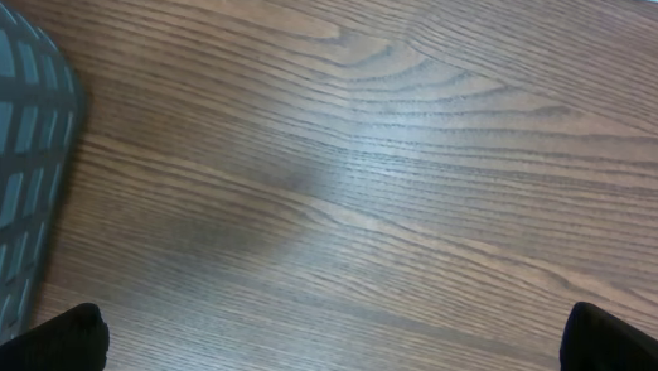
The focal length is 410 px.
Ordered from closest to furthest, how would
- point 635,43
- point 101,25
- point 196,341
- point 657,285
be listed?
point 101,25 < point 196,341 < point 635,43 < point 657,285

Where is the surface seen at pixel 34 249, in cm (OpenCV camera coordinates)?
(-18.2, 3.9, 24.2)

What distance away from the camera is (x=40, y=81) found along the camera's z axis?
189 millimetres

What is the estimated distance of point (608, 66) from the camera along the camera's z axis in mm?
322

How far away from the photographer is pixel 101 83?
0.274 metres

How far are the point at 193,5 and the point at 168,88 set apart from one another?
60 mm

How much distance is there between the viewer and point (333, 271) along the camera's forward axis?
311 mm

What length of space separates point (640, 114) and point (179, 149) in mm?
354

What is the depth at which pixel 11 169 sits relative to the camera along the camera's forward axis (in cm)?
18.1

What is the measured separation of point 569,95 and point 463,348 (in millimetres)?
214

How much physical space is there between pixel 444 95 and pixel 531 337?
208 mm

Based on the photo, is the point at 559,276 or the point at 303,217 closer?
the point at 303,217

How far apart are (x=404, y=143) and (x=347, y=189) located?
0.179ft

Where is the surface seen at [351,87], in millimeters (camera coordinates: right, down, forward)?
(16, -71, 298)

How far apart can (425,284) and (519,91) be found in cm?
16.3

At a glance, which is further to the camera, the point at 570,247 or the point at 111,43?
the point at 570,247

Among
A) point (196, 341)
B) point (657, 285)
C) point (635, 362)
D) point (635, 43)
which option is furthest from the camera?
point (657, 285)

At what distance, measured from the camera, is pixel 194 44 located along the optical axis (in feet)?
0.917

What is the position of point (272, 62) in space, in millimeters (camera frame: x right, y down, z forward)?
(-40, -87, 288)

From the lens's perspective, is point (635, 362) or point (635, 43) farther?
point (635, 43)

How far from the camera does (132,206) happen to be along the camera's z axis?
286mm

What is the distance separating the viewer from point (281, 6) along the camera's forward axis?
11.22 inches

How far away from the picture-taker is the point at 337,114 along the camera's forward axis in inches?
11.74
